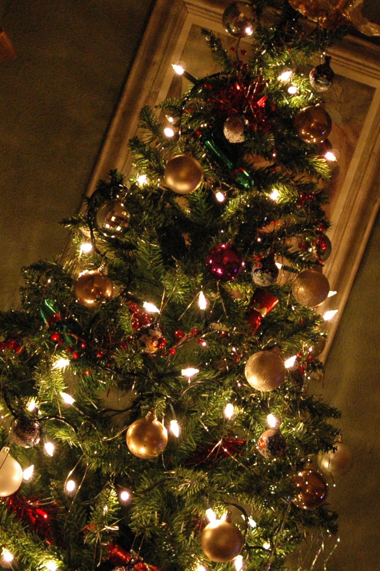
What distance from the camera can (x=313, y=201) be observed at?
1.22 meters

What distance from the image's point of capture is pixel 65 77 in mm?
1776

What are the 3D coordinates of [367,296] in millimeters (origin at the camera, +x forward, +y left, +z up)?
(1812, -665, -40)

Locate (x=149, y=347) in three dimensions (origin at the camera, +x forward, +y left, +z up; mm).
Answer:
(1076, 89, -138)

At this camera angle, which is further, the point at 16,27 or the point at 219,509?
the point at 16,27

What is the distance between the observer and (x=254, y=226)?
116 cm

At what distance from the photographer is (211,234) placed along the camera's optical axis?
1.20 metres

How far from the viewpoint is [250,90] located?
1.21 meters

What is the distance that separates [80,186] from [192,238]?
741 millimetres

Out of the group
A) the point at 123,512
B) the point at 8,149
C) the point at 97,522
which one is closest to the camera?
the point at 97,522

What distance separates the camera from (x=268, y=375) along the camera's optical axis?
103 centimetres

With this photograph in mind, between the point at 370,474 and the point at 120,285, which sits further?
the point at 370,474

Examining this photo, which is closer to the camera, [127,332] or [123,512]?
[127,332]

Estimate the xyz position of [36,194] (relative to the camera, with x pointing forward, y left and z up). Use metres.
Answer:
(1.76, 0.56, 0.33)

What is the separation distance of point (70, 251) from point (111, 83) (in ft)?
2.14

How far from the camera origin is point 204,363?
1.22 meters

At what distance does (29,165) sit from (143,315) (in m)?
0.91

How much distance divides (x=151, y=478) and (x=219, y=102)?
0.93 m

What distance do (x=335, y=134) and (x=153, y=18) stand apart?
2.67ft

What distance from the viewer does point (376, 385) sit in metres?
1.60

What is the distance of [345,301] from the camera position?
1890mm

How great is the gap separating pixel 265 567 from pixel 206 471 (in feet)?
0.97

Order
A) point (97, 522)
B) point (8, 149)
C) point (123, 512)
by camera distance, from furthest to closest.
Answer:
point (8, 149) > point (123, 512) > point (97, 522)
